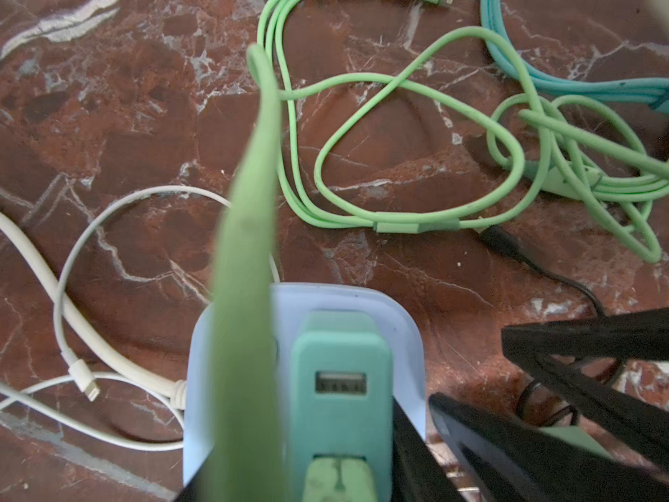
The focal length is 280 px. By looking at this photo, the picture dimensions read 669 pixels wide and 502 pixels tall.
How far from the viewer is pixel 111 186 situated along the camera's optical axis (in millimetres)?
152

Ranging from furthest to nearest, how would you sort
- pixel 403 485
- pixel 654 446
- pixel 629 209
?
pixel 629 209
pixel 654 446
pixel 403 485

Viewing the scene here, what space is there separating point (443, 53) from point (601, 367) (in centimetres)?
17.1

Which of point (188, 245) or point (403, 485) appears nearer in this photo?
point (403, 485)

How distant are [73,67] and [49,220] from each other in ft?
0.279

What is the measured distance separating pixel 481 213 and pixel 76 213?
0.221m

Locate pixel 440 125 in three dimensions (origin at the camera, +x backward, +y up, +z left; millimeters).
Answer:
(-154, 63, -57)

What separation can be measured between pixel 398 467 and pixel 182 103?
184 millimetres

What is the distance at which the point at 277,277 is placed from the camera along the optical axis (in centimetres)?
14.7

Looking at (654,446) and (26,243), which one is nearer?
(654,446)

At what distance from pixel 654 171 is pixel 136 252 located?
264 mm

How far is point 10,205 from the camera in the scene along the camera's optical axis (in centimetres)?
15.1

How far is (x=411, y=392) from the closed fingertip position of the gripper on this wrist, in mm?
42

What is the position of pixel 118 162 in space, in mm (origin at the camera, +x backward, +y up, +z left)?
(-153, 47, 122)

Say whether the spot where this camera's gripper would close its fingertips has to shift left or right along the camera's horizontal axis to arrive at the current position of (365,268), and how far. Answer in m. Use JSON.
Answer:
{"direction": "right", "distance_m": 0.022}

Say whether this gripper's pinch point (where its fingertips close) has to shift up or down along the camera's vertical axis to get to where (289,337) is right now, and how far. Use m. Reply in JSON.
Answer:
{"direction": "up", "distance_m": 0.018}

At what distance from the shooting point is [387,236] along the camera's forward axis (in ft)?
0.493

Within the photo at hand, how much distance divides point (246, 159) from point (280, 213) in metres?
0.034

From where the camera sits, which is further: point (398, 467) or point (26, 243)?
point (26, 243)

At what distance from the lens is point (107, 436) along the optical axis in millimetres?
142

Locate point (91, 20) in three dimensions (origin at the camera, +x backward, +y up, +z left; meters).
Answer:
(-0.158, 0.128, 0.144)

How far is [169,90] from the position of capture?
0.155 metres

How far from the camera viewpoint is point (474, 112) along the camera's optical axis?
0.147 metres

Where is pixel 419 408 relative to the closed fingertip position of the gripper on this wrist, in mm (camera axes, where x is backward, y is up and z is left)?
(-21, -9, -40)

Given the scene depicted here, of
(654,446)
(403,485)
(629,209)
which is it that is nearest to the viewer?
(403,485)

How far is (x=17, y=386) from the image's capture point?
0.145m

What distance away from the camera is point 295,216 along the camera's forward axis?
151mm
